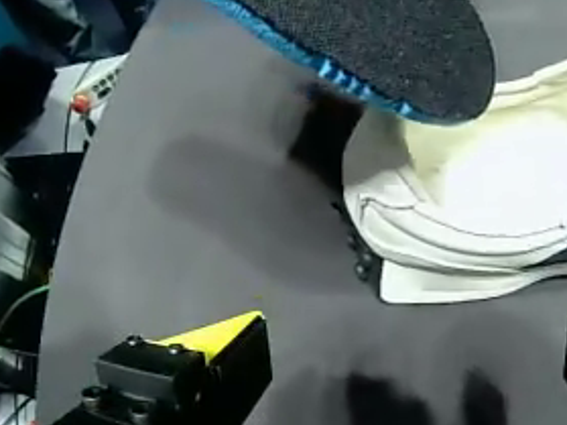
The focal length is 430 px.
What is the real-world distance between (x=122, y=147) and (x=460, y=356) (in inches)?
11.51

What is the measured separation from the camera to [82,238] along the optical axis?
0.315 metres

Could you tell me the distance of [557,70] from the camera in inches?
5.97

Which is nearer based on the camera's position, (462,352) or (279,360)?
(462,352)

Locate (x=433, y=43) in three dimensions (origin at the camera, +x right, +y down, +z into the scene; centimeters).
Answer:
(4.2, -4.9, 11.1)

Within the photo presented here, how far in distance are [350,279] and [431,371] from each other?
2.72 inches

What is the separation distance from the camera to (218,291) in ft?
0.866

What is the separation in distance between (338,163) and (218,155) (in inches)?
3.51

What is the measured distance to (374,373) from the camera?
21.8 centimetres

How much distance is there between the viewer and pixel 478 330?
20.9 centimetres

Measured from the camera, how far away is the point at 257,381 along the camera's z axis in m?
0.111

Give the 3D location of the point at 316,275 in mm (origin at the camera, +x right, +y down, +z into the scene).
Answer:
(18, 37, 251)

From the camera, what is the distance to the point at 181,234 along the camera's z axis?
28.8 cm

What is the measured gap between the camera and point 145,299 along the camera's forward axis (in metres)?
0.277

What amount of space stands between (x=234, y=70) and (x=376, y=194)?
22.2 centimetres

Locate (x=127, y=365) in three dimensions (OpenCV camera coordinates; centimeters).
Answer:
(-3.3, 3.0, 7.8)

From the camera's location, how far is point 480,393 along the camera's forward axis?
0.196 m

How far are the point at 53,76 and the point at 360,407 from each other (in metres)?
0.893

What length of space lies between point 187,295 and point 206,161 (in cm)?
9.6

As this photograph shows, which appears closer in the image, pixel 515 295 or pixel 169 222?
pixel 515 295

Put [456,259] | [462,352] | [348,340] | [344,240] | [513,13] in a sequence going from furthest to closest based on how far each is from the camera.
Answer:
1. [513,13]
2. [344,240]
3. [348,340]
4. [462,352]
5. [456,259]

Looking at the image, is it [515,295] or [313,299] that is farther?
[313,299]

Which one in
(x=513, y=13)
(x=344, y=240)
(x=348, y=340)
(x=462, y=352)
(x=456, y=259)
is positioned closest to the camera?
(x=456, y=259)
